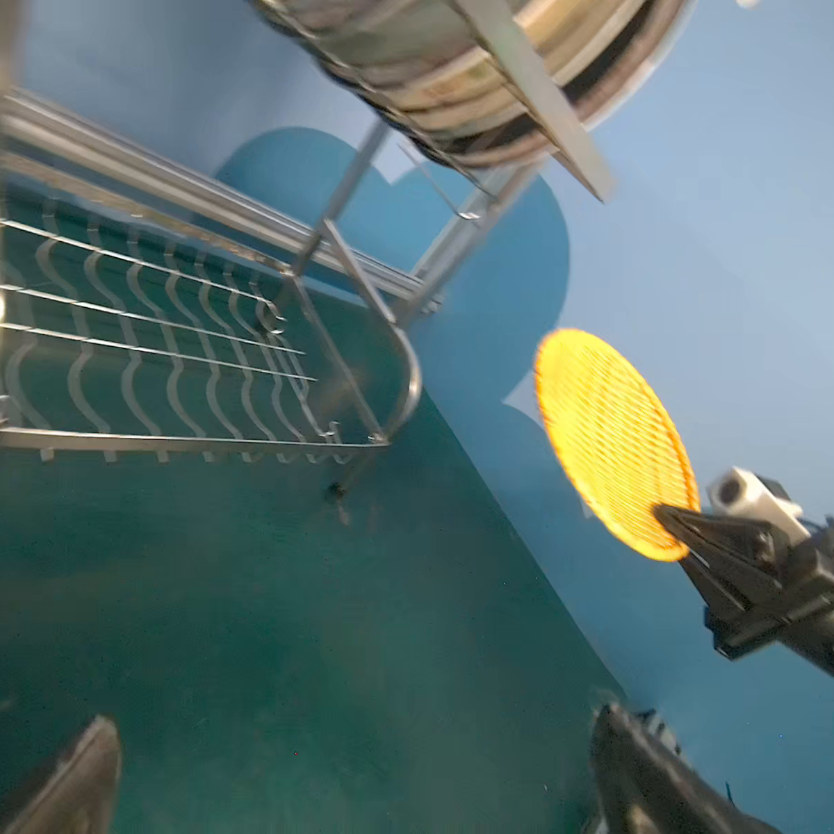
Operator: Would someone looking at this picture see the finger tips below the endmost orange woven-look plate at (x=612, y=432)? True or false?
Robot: True.
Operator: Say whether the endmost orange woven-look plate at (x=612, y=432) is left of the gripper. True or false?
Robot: False
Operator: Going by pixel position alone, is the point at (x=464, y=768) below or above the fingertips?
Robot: In the frame, the point at (x=464, y=768) is below the fingertips.
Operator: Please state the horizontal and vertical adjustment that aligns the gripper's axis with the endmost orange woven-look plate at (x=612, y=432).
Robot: It's 19.2 cm right and 5.7 cm down.
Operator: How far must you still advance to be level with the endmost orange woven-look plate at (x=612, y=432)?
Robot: Around 25.5 cm forward.
